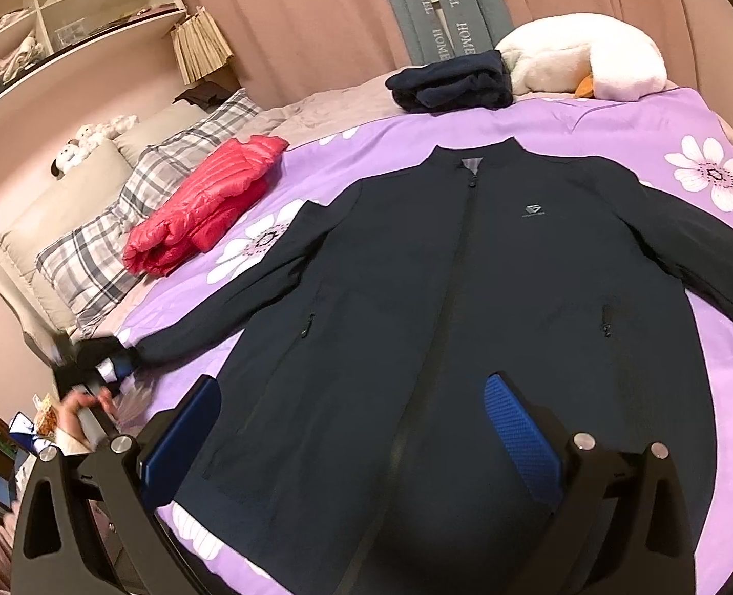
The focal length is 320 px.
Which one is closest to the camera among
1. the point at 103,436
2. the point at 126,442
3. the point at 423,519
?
the point at 126,442

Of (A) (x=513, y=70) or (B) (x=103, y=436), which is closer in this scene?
(B) (x=103, y=436)

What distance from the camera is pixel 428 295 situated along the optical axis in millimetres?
337

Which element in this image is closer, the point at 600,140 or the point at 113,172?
the point at 600,140

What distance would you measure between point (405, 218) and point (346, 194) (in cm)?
15.7

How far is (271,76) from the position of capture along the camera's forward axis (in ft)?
4.41

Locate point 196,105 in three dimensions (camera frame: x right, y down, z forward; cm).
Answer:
(-84.7, -95.8, 119.5)

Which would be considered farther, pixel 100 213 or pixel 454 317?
pixel 100 213

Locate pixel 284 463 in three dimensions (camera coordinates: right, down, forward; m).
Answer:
(-0.071, 0.147, 0.245)

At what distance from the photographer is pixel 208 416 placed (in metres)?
0.10

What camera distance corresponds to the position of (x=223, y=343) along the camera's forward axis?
16.35 inches

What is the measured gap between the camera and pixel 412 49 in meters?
1.03

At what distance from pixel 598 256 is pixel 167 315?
717 mm

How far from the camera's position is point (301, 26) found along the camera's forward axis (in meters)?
1.07

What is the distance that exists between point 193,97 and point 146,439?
1731 millimetres

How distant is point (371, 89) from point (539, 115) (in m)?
0.78

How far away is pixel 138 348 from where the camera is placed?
0.39 metres

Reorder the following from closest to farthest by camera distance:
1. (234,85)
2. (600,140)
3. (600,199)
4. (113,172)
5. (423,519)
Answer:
(423,519)
(600,199)
(600,140)
(113,172)
(234,85)

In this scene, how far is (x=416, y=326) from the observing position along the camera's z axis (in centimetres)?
31.1

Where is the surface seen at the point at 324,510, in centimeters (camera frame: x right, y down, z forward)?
(-3.1, 16.6, 20.3)

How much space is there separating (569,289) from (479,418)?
0.16 meters

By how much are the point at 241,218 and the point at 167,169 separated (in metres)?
0.45

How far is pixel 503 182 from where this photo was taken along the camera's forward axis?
1.435 feet
